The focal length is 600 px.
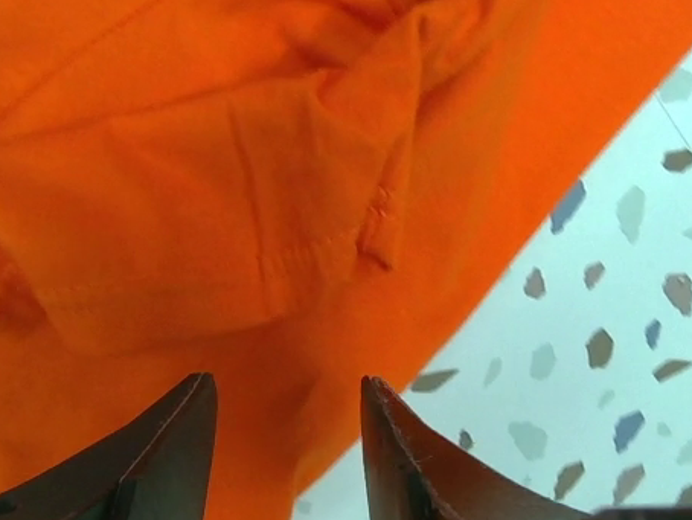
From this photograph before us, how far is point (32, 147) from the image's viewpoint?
14.8 cm

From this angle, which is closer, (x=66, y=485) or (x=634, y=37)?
(x=66, y=485)

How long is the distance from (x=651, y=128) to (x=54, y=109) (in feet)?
0.64

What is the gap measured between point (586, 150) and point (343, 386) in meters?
0.11

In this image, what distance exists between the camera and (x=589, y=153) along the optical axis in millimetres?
207

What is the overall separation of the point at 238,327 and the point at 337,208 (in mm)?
46

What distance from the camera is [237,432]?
18.8 centimetres

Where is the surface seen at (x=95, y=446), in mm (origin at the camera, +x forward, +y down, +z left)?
(94, 30, 41)

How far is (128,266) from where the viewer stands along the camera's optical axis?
155 millimetres

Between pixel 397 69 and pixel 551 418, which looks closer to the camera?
pixel 397 69

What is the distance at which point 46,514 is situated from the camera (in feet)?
0.21

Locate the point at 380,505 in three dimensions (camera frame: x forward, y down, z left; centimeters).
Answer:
(10.3, 4.4, -0.6)

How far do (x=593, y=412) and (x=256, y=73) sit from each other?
18.2cm

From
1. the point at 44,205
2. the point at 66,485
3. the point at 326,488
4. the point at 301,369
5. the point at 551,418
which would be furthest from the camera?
the point at 551,418

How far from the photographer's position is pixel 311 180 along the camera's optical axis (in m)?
0.16

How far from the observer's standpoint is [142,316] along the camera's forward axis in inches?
6.26

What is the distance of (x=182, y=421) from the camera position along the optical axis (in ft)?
0.35

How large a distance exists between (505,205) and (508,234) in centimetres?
1.0

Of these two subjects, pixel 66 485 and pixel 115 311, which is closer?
pixel 66 485

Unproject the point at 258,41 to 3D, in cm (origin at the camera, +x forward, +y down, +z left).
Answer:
(16.8, -6.1, 2.5)

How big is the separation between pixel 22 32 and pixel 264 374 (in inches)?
4.58

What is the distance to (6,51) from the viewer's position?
0.15 meters

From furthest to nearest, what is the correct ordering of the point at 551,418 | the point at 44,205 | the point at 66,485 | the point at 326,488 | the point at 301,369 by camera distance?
the point at 551,418, the point at 326,488, the point at 301,369, the point at 44,205, the point at 66,485
